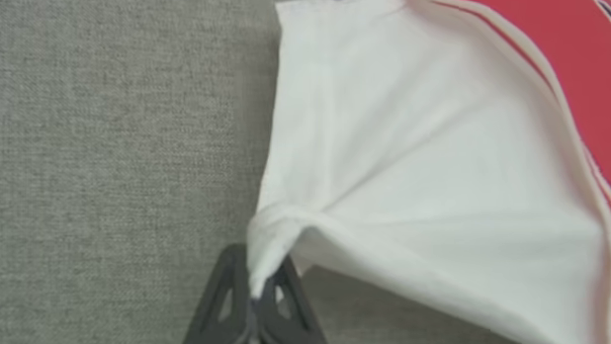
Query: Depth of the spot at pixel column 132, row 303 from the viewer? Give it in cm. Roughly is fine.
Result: 12 centimeters
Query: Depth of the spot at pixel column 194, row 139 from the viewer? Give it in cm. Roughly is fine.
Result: 15 centimeters
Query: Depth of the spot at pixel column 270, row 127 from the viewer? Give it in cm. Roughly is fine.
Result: 16 centimeters
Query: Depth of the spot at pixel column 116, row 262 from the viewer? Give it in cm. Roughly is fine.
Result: 13 centimeters
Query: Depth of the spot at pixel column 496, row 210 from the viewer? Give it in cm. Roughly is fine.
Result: 16 centimeters
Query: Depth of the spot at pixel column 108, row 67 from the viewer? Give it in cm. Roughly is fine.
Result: 15 centimeters
